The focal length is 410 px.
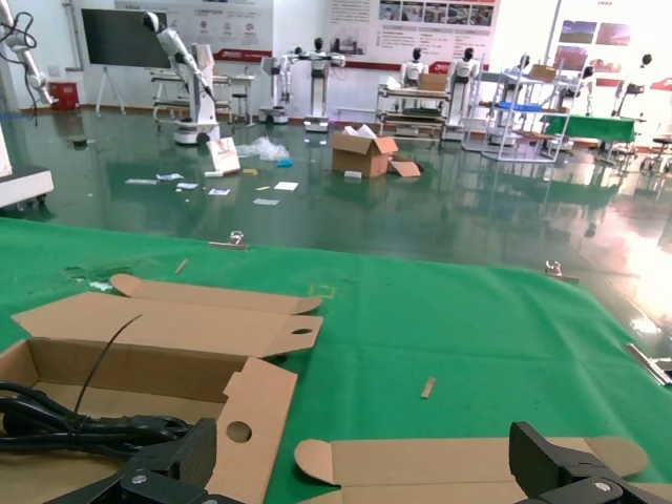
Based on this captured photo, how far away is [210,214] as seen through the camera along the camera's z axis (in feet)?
9.795

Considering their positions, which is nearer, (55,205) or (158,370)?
(158,370)

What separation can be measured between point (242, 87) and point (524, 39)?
3701 millimetres

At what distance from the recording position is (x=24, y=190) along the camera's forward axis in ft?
8.347

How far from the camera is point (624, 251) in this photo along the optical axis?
2769mm

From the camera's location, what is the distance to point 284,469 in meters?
0.349

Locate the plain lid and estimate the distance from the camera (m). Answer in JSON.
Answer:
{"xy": [462, 462], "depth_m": 0.363}

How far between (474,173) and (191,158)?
2959 millimetres

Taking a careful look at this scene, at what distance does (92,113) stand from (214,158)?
132.62 inches

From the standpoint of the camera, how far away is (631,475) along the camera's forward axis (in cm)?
35.9

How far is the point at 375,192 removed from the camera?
3.672 m

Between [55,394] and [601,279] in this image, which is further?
[601,279]

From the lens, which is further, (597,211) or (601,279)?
(597,211)

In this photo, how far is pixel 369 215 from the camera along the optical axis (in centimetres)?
316.7

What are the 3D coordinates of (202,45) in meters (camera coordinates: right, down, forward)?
(-1.492, -2.289, 4.473)

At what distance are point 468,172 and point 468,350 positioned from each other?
13.613ft

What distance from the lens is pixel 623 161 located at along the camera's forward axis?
5134 mm

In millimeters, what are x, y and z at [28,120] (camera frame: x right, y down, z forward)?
(-3962, -1719, 5208)
